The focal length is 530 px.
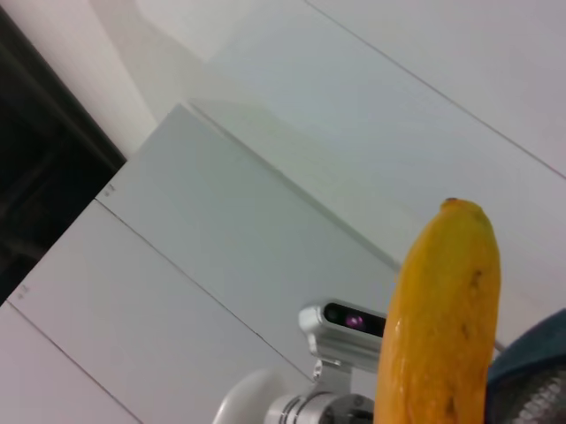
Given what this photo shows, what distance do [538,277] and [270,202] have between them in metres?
0.80

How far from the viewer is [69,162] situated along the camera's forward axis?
4646mm

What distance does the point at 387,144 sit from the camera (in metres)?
0.82

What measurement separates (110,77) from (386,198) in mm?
1360

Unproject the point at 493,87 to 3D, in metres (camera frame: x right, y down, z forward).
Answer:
(0.209, -0.130, 0.554)

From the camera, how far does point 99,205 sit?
156.5 cm

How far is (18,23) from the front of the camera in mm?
2465

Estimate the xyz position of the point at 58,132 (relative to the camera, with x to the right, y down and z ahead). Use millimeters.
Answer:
(-1875, -673, 4400)

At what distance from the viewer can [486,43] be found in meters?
0.51

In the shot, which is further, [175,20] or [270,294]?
[270,294]

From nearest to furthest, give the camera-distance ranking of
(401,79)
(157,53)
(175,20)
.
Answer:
(401,79) < (175,20) < (157,53)

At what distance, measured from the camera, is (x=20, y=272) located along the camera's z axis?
481.9cm

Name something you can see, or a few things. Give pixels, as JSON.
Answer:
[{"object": "banana", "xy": [442, 318]}]

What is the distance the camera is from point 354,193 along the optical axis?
3.750 ft

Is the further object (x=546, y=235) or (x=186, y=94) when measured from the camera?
(x=186, y=94)

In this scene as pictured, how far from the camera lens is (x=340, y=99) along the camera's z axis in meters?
0.81

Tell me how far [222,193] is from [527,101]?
1076 mm

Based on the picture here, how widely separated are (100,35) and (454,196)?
3.971ft
